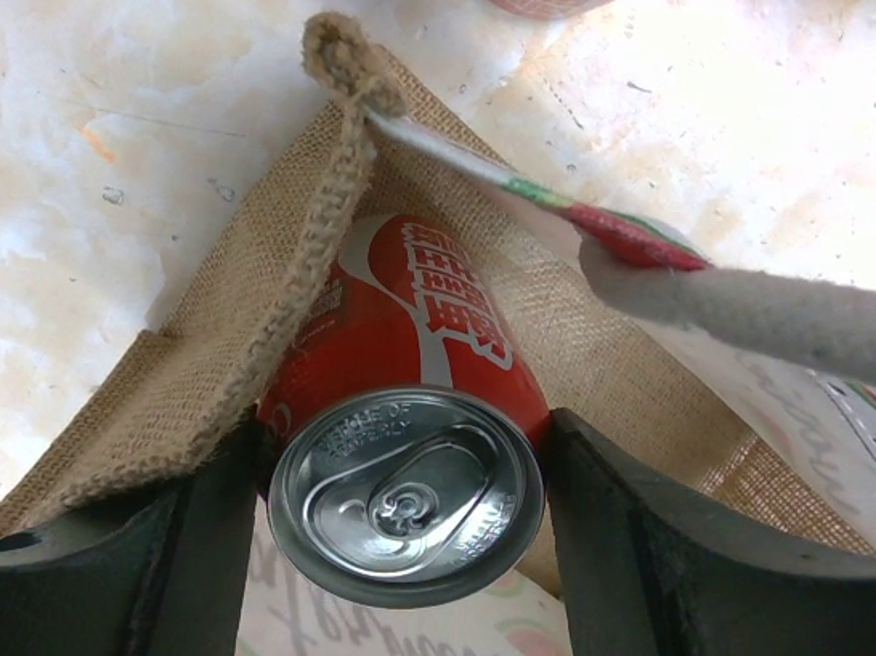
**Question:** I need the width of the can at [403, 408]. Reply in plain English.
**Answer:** That'd be about 5.7 cm.

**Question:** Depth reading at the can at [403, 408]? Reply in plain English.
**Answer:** 11.4 cm from the camera.

